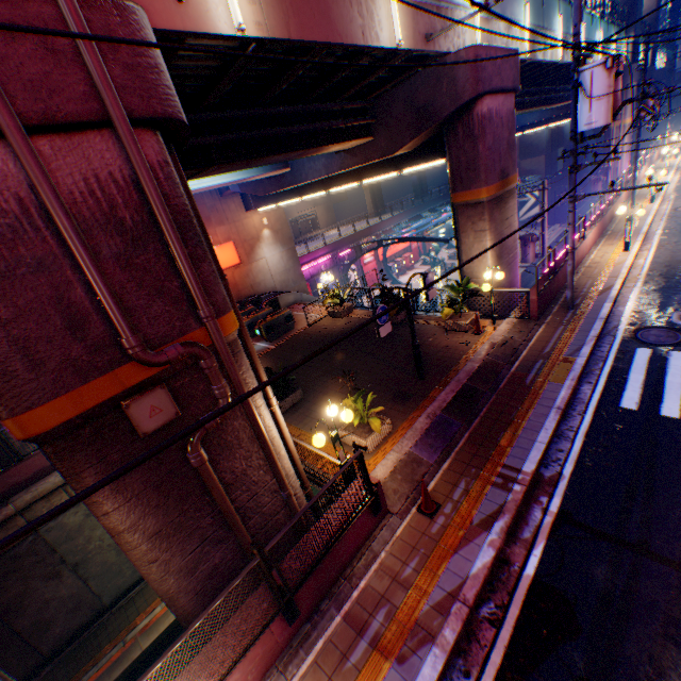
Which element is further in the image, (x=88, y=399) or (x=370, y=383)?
(x=370, y=383)

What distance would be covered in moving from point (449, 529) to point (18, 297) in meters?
7.78

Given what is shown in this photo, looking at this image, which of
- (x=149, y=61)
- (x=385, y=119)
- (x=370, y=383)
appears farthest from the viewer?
(x=385, y=119)

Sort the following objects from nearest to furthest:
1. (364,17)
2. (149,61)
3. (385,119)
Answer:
(149,61)
(364,17)
(385,119)

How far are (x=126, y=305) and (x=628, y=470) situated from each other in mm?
9832

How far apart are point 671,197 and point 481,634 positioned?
32051mm

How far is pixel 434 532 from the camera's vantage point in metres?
6.78

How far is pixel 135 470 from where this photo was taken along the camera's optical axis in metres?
5.07

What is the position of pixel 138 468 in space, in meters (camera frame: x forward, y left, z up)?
(5.10, 3.02, -1.92)

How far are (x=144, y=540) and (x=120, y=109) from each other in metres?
6.04

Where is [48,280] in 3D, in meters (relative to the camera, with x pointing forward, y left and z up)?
(4.07, 3.49, 0.72)

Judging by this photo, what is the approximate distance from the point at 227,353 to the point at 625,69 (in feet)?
141

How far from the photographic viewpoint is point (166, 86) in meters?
4.70

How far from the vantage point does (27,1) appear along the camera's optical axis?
3621mm

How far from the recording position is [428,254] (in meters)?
39.6

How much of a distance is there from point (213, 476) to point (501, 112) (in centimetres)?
1473

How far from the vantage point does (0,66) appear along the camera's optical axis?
3.54m

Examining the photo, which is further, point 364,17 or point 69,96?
point 364,17

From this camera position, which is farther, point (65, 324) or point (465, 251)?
point (465, 251)

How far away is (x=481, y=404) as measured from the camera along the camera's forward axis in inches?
382

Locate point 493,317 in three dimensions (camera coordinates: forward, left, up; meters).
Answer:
(13.20, -5.92, 0.89)

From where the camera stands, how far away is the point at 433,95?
1152 cm

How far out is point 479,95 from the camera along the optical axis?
10.9 m
